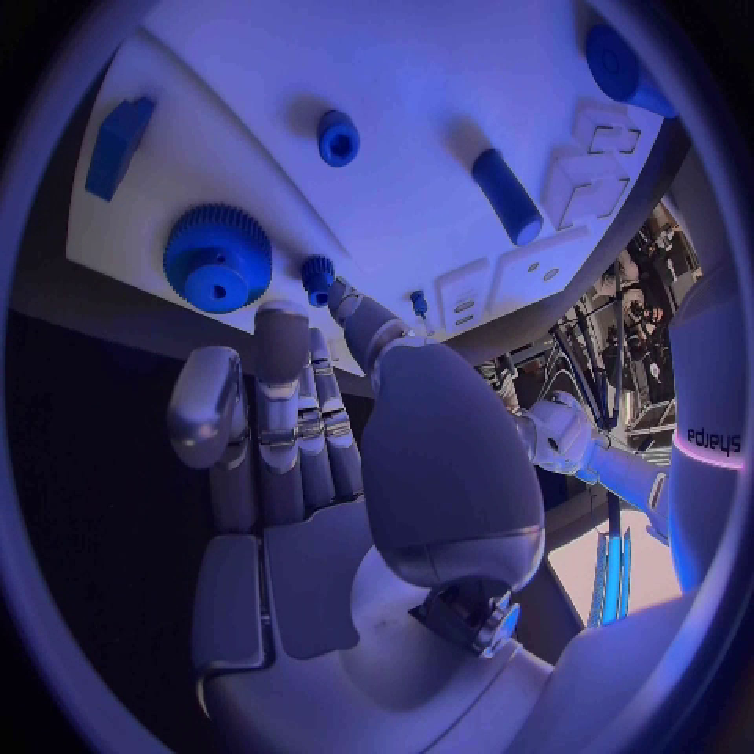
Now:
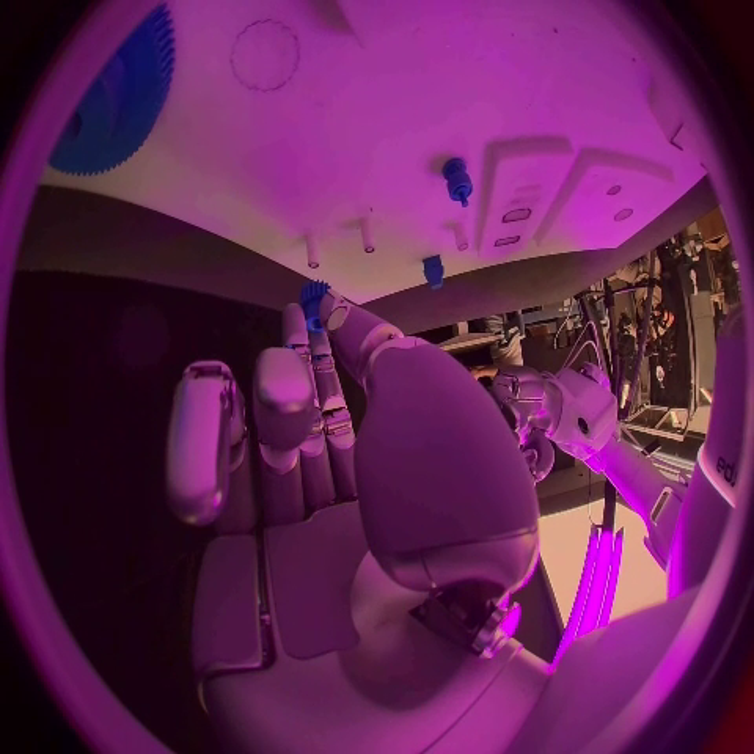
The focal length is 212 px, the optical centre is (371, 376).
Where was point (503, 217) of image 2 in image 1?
[455, 310]
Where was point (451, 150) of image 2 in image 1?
[414, 285]
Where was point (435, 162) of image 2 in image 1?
[405, 295]
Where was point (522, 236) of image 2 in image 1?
[474, 314]
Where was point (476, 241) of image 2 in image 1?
[442, 324]
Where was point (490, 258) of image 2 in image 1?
[456, 331]
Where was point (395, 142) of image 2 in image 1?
[380, 293]
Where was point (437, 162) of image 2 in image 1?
[406, 295]
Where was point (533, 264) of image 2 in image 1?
[494, 324]
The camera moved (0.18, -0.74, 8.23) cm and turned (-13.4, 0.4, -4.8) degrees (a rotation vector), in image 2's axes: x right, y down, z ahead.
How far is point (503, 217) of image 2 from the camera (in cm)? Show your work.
Same point in image 1: (455, 310)
Lens distortion: too large to triangulate
Estimated depth ≈ 12.3 cm
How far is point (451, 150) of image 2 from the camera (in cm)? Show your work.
Same point in image 1: (414, 285)
Lens distortion: too large to triangulate
Estimated depth ≈ 8.0 cm
